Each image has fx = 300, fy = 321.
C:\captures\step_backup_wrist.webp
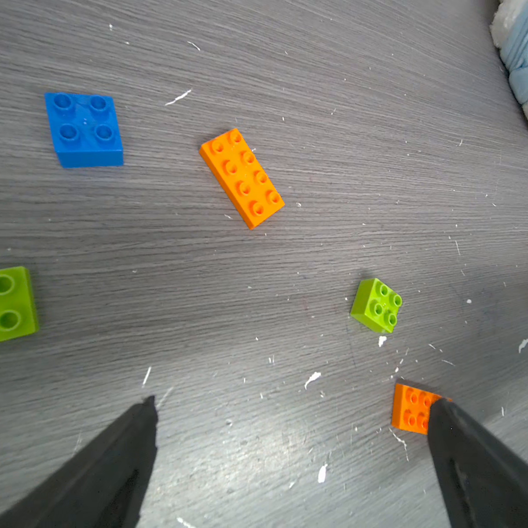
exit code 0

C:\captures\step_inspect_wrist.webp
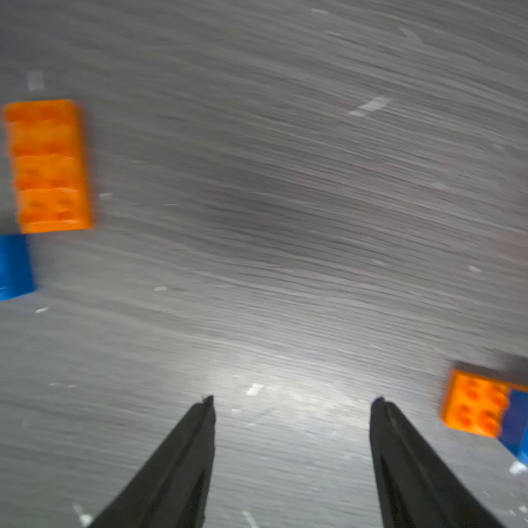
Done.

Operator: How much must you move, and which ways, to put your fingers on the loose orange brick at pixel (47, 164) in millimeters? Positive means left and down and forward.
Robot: 126, -58, 95
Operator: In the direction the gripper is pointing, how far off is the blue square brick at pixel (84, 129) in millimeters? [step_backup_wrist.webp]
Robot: 110
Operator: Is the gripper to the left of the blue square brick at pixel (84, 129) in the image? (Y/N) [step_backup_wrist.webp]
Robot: N
